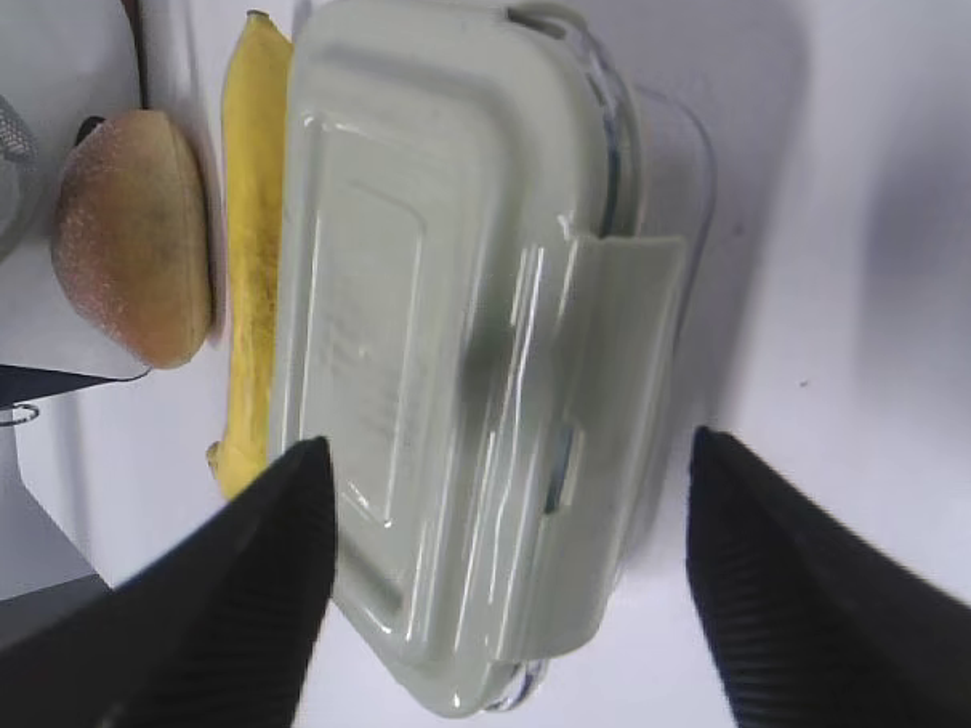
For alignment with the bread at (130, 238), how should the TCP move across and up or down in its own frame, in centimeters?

To center the bread at (130, 238) on the tool axis, the gripper moves 15.5 centimeters to the left and 3.3 centimeters down.

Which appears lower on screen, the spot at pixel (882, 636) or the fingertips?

The spot at pixel (882, 636) is lower in the image.

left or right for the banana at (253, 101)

Pretty sure it's left.

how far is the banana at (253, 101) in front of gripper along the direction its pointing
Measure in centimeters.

Still 16.5 centimeters.

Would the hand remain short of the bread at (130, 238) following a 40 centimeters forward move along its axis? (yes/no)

No.

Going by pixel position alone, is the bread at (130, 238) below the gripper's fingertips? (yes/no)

No.

